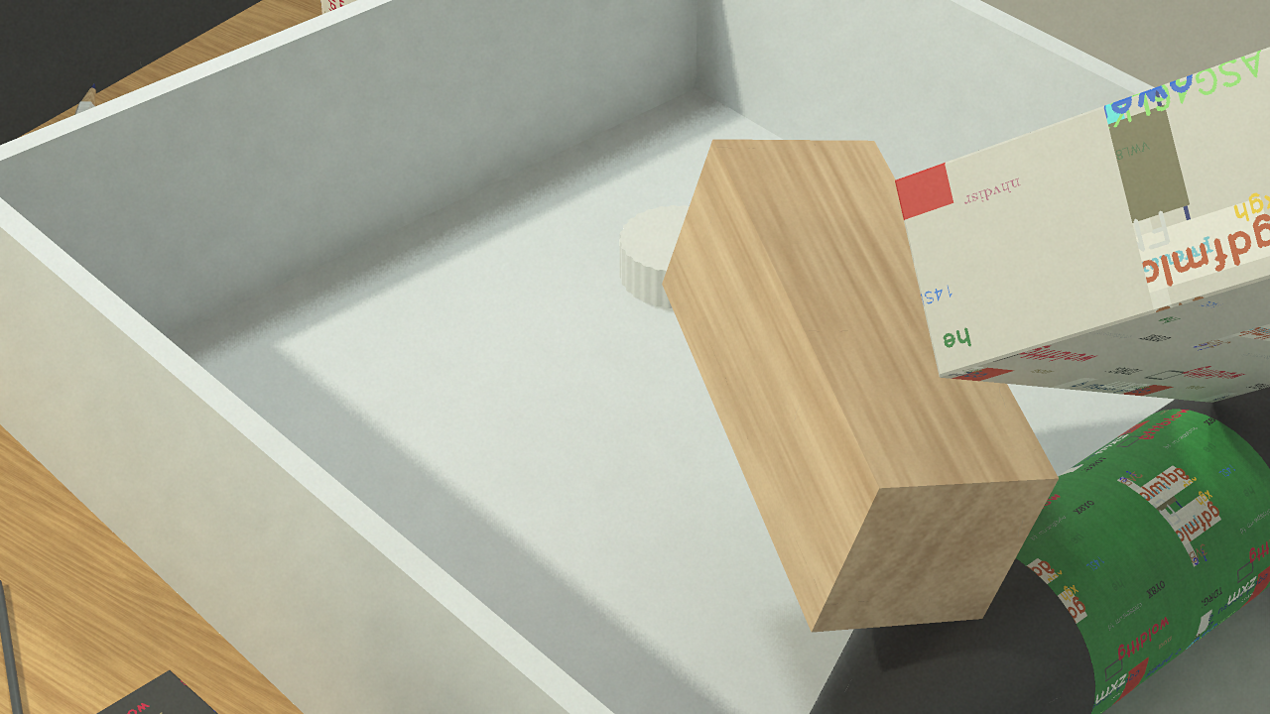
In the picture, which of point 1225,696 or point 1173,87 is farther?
point 1225,696

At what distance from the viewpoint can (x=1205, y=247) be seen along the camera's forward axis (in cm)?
63.5

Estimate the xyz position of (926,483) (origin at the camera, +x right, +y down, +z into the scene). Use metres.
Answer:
(0.088, 0.038, 0.709)

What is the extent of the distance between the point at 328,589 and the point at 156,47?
61.3 cm

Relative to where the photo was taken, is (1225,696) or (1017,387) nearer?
(1225,696)

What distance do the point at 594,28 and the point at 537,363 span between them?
0.19 m

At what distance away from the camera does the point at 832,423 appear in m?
0.73

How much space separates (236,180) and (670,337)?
0.20m

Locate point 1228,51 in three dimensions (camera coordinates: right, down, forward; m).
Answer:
(0.766, -0.395, 3.030)

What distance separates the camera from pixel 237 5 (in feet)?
4.44

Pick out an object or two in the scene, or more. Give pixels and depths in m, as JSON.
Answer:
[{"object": "block", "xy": [847, 390], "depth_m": 0.731}]

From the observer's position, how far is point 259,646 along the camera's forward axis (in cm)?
84.8

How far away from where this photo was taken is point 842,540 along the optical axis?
0.72 m

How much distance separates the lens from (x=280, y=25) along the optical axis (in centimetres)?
122.4

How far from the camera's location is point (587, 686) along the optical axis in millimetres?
849

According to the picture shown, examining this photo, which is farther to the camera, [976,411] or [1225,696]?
[1225,696]

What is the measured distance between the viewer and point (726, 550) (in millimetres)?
906

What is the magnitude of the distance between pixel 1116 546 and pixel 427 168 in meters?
0.40
